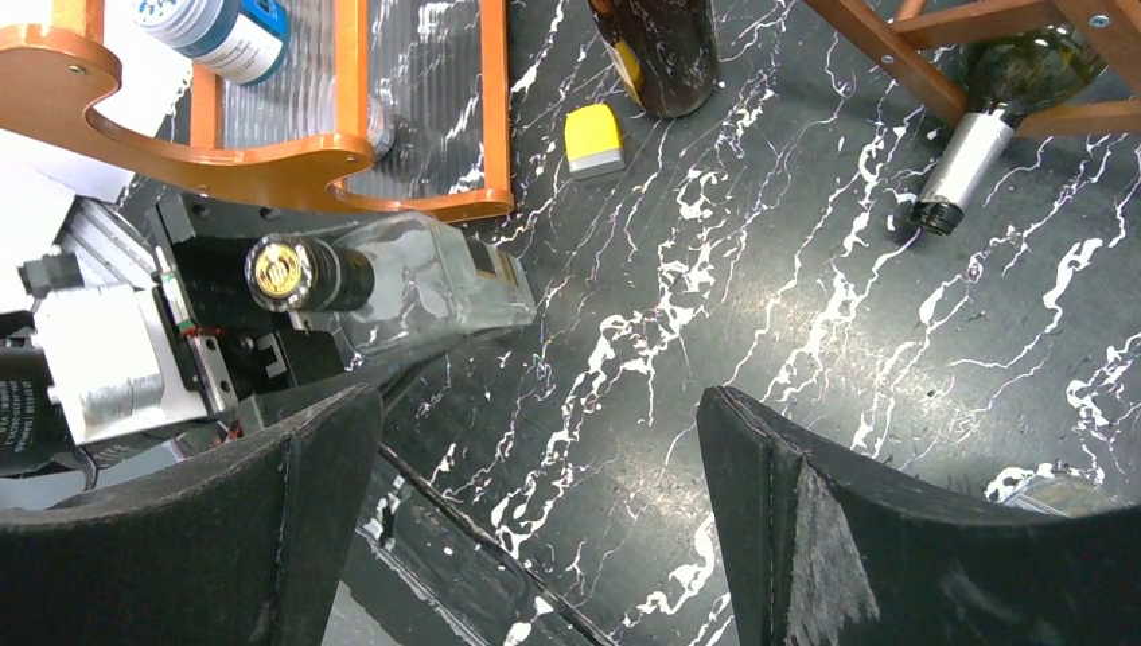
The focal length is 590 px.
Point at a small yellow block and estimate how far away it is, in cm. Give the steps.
Pixel: (592, 135)
Opposite edges: (585, 106), (599, 173)
Span in pixels = sqrt((599 - 585)**2 + (173 - 106)**2) = 68 px
Physical span ~ 5.6 cm
Depth = focal length * physical span / span in pixels = 590 * 5.6 / 68 = 48.6 cm
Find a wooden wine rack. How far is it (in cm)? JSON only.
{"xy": [61, 73], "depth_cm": 25.8}
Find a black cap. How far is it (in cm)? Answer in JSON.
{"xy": [937, 216], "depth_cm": 35.6}
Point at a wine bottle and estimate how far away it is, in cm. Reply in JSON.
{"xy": [659, 41], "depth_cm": 36.6}
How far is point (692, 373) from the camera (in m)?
0.449
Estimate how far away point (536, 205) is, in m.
0.500
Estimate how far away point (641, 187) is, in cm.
47.3
